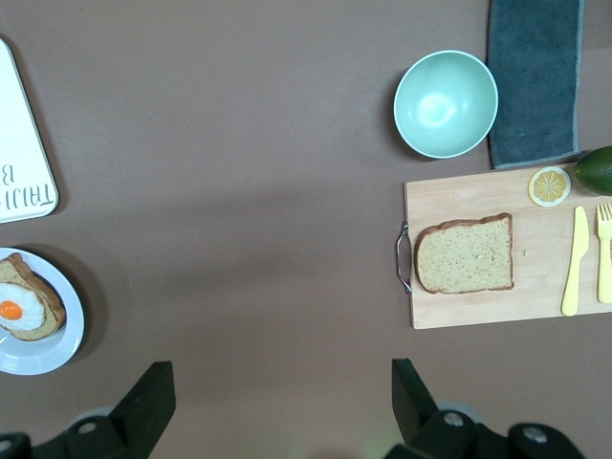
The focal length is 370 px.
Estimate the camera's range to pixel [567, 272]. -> 0.562 metres
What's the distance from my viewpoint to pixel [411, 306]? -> 0.589 metres
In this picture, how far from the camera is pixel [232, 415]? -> 0.651 metres
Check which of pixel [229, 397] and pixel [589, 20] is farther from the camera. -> pixel [229, 397]
